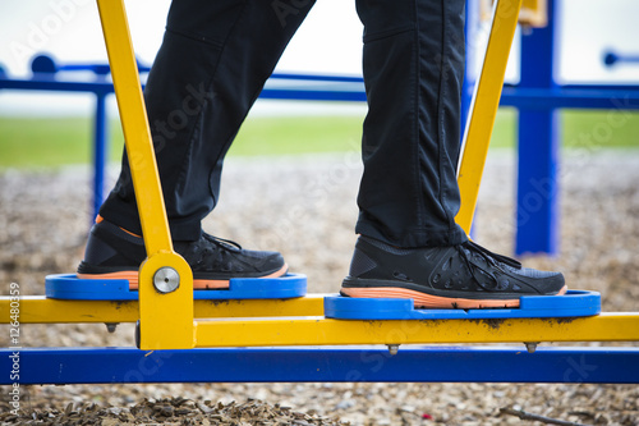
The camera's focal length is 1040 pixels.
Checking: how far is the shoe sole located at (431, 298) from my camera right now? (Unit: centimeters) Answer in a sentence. Seen from the camera, the shoe sole located at (431, 298) lies at a depth of 139.0 cm.
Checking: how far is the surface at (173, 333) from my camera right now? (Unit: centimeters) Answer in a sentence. Seen from the camera, the surface at (173, 333) lies at a depth of 133.7 cm.
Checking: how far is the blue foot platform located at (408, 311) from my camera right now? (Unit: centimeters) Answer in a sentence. Seen from the camera, the blue foot platform located at (408, 311) lies at a depth of 136.2 cm.
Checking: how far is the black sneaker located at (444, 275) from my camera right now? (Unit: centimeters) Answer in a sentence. Seen from the camera, the black sneaker located at (444, 275) lies at a depth of 138.9 cm.
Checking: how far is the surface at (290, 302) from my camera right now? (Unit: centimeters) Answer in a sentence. Seen from the camera, the surface at (290, 302) lies at a depth of 160.2 cm.
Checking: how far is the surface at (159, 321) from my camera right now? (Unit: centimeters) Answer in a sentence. Seen from the camera, the surface at (159, 321) lies at a depth of 133.6 cm.
